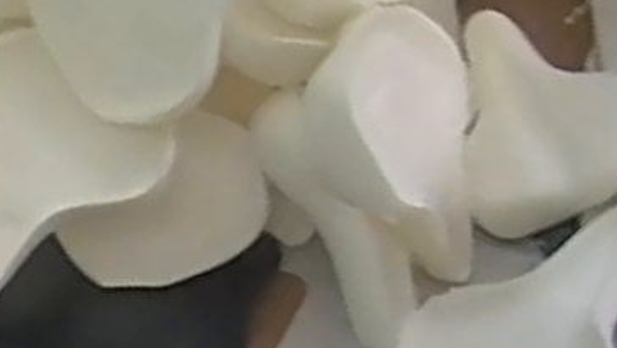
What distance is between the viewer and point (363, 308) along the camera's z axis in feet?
3.142

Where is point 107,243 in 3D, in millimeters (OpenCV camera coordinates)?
(-170, 59, 935)

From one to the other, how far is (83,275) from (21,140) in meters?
0.128

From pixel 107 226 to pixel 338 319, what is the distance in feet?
0.707

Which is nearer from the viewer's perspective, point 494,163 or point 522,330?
point 522,330

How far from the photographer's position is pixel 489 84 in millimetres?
1055

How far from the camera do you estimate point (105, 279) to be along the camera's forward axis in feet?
3.087

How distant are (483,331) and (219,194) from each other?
246 millimetres

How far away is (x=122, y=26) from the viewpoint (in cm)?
90.2

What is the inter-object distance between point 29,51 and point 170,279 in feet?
0.746

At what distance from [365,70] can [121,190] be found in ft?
0.742

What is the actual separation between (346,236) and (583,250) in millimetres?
188

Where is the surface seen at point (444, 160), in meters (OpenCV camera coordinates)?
(0.117, -0.012, 0.975)

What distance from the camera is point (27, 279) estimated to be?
91.5cm

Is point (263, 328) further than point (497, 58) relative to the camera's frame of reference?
No

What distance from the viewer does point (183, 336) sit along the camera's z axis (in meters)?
0.944

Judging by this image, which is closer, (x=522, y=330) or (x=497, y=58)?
(x=522, y=330)

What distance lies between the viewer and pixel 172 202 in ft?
3.088

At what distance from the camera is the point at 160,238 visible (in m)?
0.948

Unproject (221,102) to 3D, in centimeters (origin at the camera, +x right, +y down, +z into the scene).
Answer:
(-7.7, -6.3, 98.2)

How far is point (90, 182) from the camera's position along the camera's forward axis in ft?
3.005
